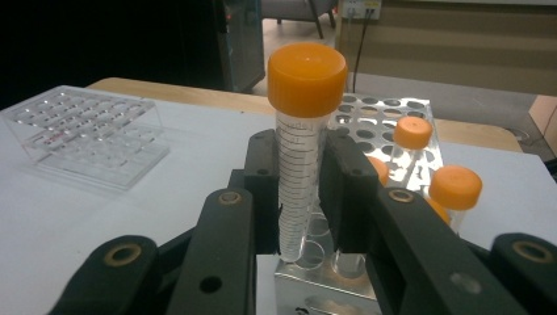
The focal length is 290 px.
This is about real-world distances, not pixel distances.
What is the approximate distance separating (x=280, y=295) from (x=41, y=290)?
203 millimetres

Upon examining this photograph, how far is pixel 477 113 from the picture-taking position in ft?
5.926

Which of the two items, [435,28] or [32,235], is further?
[435,28]

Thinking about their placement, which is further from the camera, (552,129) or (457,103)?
(457,103)

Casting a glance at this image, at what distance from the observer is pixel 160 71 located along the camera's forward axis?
4.617 ft

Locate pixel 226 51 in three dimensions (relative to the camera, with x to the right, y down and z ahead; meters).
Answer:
(-0.282, -0.579, 1.564)

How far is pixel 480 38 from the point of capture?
1.201 metres

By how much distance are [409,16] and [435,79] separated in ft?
1.063

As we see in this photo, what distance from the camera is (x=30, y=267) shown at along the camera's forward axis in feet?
0.809

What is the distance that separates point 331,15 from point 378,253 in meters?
3.997

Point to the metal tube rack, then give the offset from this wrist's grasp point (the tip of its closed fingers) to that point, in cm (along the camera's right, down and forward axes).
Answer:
(368, 121), offset (8.1, -4.3, 17.3)

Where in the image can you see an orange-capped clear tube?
(298,163)

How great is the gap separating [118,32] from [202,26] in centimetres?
39.7

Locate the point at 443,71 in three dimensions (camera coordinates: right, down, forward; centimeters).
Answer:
(77.3, -40.2, 132.8)

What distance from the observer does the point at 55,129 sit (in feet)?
0.996

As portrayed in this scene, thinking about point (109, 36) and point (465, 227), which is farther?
point (109, 36)

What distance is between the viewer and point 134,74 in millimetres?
1284

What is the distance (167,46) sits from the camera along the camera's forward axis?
4.524ft

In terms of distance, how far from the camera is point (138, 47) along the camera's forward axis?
4.123 ft
